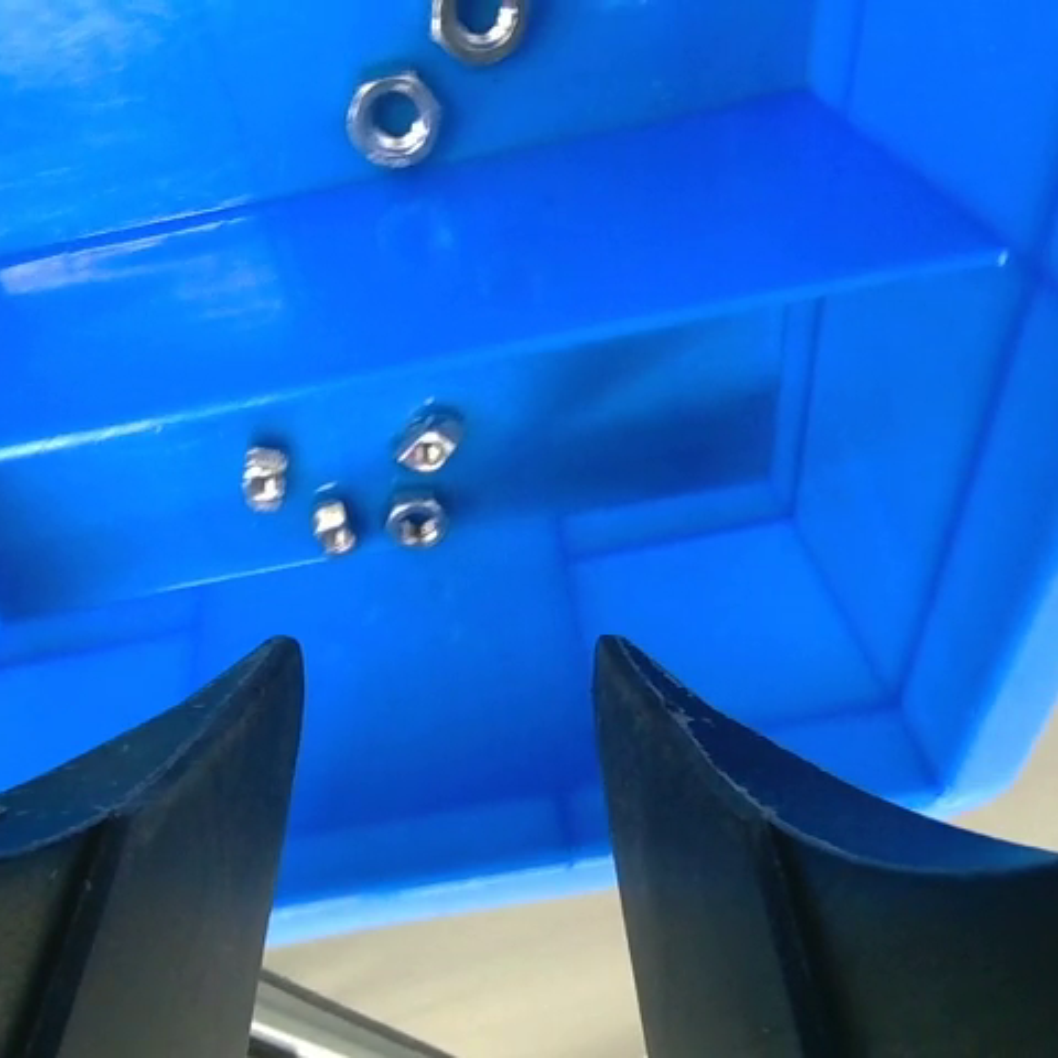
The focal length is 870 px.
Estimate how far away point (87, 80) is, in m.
0.126
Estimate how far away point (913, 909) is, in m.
0.046
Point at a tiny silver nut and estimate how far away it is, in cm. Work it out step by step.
Location: (395, 153)
Opposite edges: (347, 119), (439, 119)
Size in the image = 439 - 347 = 92 px
True size ≈ 1.4 cm
Depth = focal length × true size / size in the image = 870 × 1.4 / 92 = 13.2 cm
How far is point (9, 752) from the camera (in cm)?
17.3
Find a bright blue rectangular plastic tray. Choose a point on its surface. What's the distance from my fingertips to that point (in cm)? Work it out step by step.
Where the fingertips would meet: at (445, 653), depth ≈ 14.9 cm
Bright blue rectangular plastic tray: at (783, 292), depth ≈ 10.0 cm
Ahead = object depth - fingertip depth = 10.0 - 14.9 = -4.9 cm
Right of the fingertips ≈ 4.1 cm
Down from the fingertips ≈ -4.9 cm
Total distance = √(ahead² + right² + down²) = √((-4.9)² + 4.1² + (-4.9)²) = 8.1 cm
